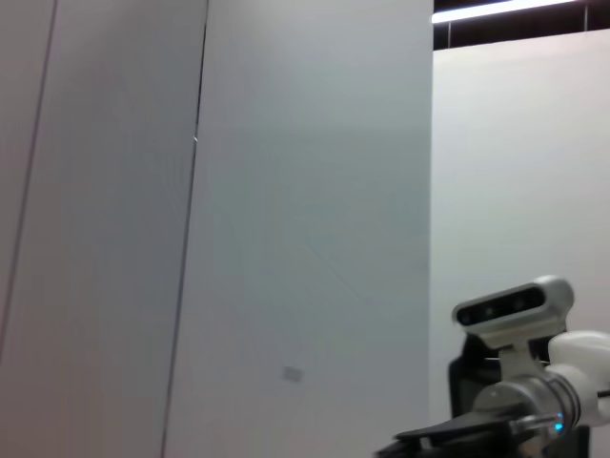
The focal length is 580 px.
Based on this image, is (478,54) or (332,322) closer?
(332,322)

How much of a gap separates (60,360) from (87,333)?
55 millimetres

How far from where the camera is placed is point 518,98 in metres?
2.44

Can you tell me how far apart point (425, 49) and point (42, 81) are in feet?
1.92

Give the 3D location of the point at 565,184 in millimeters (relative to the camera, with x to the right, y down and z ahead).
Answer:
(1067, -185, 2331)

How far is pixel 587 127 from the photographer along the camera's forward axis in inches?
92.52

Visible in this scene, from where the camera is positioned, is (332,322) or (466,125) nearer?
(332,322)

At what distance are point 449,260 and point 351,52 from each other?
5.371 feet

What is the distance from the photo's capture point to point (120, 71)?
0.78 m

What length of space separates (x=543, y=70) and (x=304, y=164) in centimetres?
189.9

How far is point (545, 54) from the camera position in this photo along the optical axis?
2.47 m

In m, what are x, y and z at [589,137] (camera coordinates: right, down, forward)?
(1.165, -0.373, 2.340)

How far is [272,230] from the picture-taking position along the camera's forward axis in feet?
3.06

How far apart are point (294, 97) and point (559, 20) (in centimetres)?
236.4

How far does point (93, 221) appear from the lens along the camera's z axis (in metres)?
0.70

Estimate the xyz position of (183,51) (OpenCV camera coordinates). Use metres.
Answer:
(-0.191, -0.301, 0.976)

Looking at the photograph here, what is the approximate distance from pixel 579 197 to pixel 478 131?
0.48 metres

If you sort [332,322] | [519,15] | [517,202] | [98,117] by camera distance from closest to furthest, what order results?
[98,117]
[332,322]
[517,202]
[519,15]

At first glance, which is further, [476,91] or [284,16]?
[476,91]

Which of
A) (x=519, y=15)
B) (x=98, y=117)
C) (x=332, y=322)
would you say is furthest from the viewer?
(x=519, y=15)

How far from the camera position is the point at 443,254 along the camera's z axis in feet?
8.08

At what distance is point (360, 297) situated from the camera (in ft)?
2.85

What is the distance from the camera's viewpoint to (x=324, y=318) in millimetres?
877
